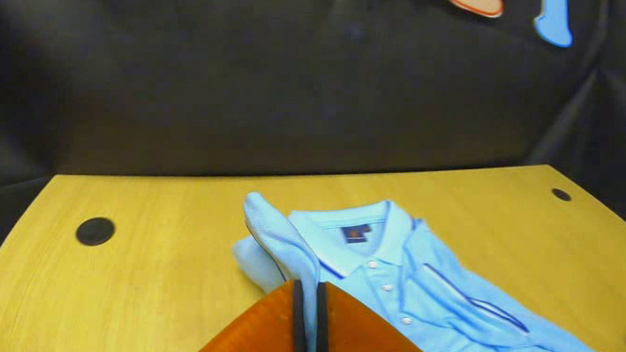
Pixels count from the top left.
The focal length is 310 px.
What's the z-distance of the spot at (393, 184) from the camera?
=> Approximately 47.1 cm.
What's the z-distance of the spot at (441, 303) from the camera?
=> Approximately 24.6 cm.
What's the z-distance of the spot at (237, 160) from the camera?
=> Approximately 42.7 cm.
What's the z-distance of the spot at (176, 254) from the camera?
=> Approximately 28.8 cm.
